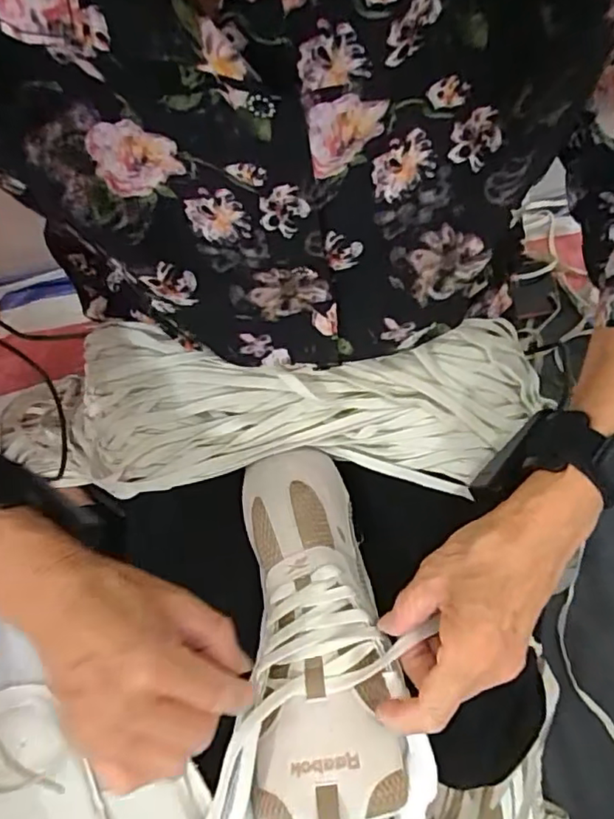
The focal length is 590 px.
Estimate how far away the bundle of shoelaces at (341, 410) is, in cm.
42.6
